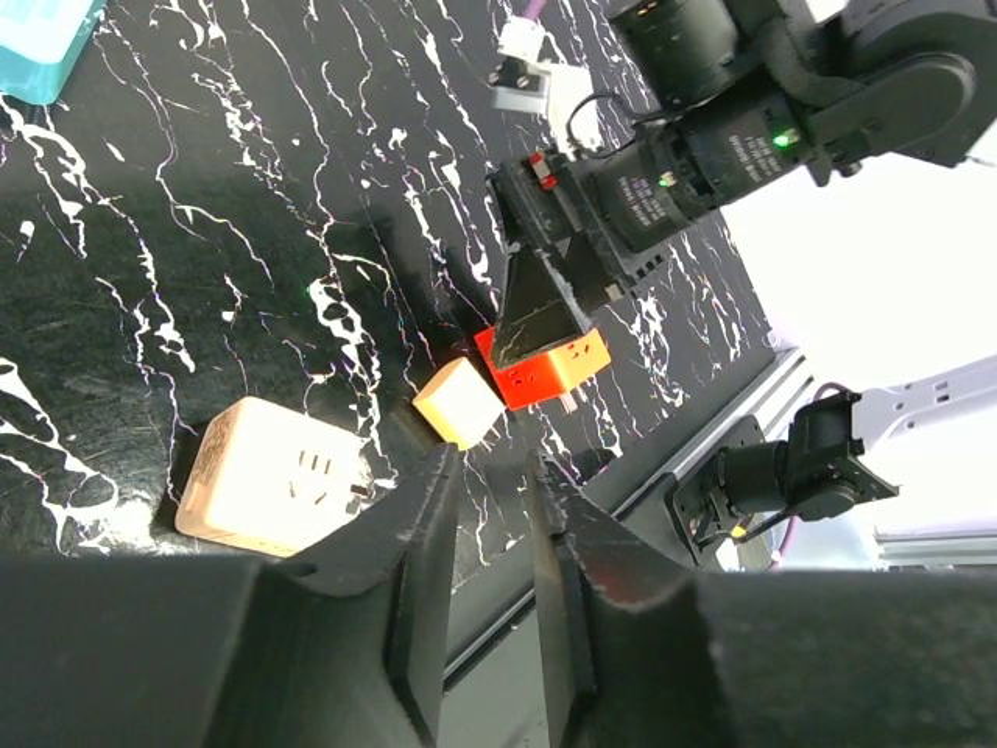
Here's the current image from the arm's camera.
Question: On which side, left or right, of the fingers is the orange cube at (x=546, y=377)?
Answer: For the orange cube at (x=546, y=377), it's right.

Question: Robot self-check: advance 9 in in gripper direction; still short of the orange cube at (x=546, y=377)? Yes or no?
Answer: no

